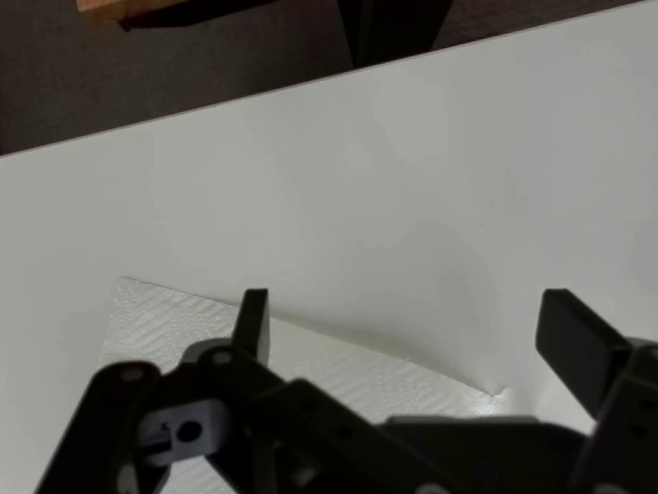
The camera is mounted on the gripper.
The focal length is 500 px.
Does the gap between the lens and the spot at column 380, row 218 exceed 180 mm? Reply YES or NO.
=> YES
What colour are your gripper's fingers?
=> They are black.
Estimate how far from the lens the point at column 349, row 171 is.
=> About 345 mm from the camera.
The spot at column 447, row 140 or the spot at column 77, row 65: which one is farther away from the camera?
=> The spot at column 77, row 65, I'd say.
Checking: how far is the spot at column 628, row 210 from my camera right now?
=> About 334 mm from the camera.
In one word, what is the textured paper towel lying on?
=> Table
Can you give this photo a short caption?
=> Open gripper above a tabletop
